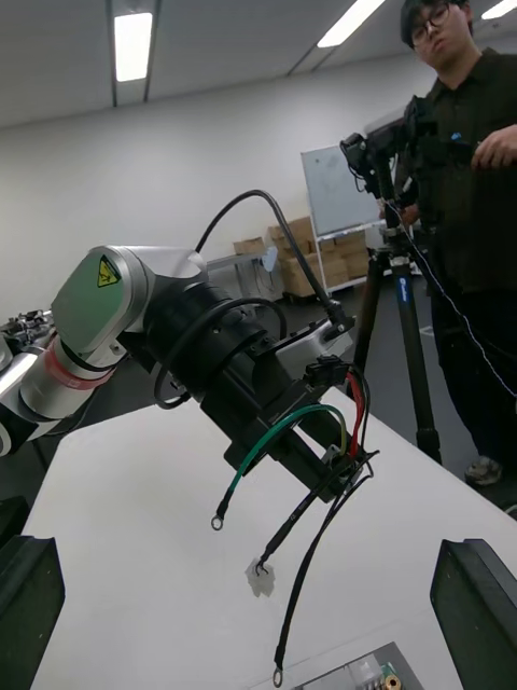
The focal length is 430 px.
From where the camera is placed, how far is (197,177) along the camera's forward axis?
4749mm

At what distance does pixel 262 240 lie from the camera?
4916mm

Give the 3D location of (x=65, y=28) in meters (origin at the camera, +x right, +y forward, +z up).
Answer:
(-1.362, 3.045, 2.310)

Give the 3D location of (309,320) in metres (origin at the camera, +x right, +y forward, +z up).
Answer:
(0.588, 4.369, 0.261)

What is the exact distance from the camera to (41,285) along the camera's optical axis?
4.459 m

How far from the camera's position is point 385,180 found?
1.015 metres

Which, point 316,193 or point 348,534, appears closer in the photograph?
point 348,534

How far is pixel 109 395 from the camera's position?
12.497ft

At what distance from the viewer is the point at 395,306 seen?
13.814 ft

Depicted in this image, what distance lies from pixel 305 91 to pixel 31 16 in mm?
3090

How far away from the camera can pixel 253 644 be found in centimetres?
46.1

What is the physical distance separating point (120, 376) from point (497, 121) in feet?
12.677

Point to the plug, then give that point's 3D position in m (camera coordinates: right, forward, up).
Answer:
[325,372], at (0.041, 0.235, -0.015)

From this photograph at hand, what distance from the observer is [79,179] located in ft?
14.637

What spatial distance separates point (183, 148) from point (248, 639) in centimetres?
497.4

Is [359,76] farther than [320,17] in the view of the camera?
Yes

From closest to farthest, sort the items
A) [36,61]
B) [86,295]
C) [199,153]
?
1. [86,295]
2. [36,61]
3. [199,153]

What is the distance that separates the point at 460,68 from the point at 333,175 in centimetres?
358.6
